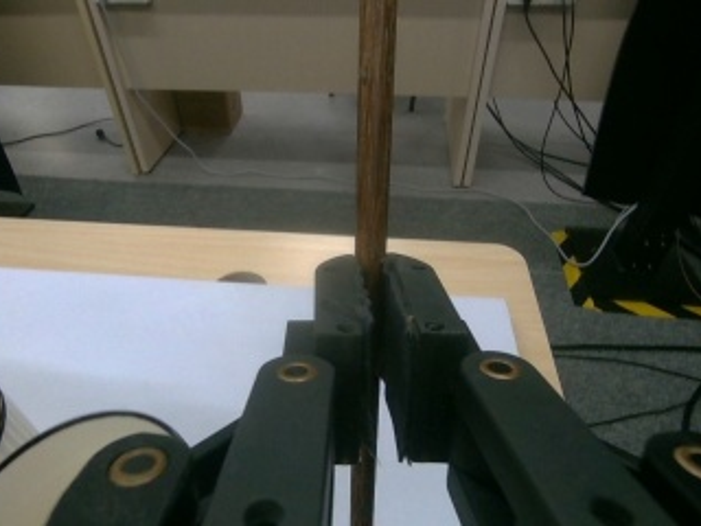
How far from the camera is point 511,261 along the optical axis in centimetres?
43.6

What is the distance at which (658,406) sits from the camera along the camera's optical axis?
105.8 centimetres

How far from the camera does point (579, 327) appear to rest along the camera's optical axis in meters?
1.222

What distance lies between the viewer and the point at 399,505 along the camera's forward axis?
0.256 meters

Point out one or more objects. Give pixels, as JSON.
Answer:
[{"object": "chopstick", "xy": [373, 119]}]

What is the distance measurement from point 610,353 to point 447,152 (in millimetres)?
1025

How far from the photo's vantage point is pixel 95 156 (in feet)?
6.238

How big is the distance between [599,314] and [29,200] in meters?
1.880

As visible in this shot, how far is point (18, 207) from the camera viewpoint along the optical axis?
5.186 feet

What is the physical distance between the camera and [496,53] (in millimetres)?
1403

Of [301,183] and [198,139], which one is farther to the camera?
[198,139]

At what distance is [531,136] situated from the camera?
2.002m

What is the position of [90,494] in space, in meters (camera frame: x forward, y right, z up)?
(0.050, -0.029, -0.025)

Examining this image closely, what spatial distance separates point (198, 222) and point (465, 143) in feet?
3.056

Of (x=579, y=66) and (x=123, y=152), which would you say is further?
(x=123, y=152)

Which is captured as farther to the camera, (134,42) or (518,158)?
(518,158)

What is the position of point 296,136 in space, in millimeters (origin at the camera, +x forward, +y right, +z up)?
(2022, -231, 537)

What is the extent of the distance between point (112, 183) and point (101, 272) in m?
1.512
